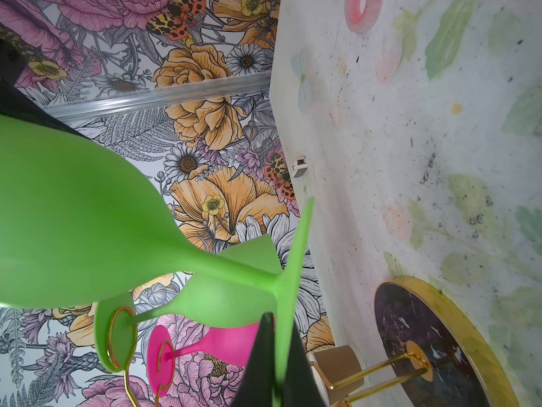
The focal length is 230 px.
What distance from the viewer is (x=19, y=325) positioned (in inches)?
23.68

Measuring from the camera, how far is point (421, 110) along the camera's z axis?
0.634ft

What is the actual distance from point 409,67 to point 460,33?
0.046 m

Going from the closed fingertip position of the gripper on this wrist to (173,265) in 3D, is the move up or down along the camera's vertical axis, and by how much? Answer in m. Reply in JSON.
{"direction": "up", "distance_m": 0.023}

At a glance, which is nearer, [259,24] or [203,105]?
[259,24]

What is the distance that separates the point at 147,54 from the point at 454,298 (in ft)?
2.490

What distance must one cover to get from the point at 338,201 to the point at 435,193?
8.02 inches

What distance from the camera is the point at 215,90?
74.1 cm

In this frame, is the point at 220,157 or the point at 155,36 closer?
the point at 155,36

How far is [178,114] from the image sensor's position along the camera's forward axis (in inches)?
28.95

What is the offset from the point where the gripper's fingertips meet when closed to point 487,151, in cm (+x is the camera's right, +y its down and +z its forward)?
(14.6, -8.1, 5.5)

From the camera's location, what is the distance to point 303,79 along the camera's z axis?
43.1cm

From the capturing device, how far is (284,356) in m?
0.071

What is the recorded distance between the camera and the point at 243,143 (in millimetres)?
737

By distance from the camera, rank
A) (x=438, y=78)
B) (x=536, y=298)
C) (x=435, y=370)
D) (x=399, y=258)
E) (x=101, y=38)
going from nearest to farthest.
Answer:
(x=536, y=298)
(x=438, y=78)
(x=435, y=370)
(x=399, y=258)
(x=101, y=38)

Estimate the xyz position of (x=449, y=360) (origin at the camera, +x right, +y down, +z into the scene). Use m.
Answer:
(0.158, 0.130, 0.202)

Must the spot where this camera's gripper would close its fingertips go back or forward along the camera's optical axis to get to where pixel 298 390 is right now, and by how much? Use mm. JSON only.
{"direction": "back", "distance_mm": 34}

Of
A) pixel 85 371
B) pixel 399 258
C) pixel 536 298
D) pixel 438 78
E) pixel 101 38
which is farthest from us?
pixel 85 371

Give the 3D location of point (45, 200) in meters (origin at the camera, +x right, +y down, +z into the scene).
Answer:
(-0.083, -0.001, 0.087)

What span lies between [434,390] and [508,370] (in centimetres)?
8.4

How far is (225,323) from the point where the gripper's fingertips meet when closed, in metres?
0.155

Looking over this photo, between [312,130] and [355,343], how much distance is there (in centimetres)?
41.9

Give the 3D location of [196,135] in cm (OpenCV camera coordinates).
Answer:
(-23.6, -20.2, 72.8)

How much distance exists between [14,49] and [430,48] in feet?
0.969

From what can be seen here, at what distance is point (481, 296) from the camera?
17.9cm

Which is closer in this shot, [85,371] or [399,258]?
[399,258]

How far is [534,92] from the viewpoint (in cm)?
12.1
